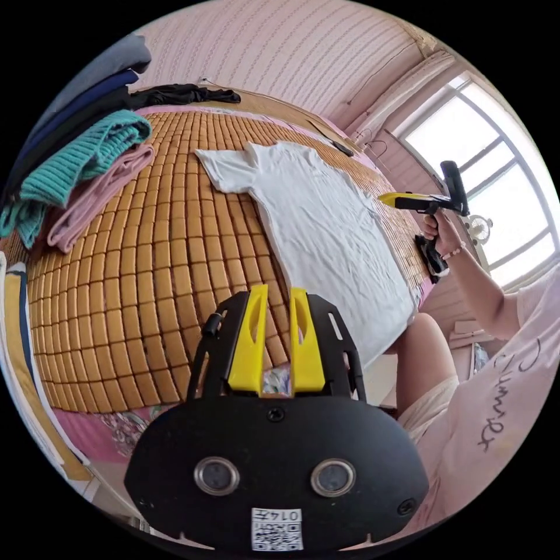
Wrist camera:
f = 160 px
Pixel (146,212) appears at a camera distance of 7.9 in.
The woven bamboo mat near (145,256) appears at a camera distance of 7.2 in.
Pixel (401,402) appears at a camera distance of 13.9 in.
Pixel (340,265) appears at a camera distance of 13.8 in.
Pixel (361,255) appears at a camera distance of 16.0 in.
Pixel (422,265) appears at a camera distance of 27.3 in.
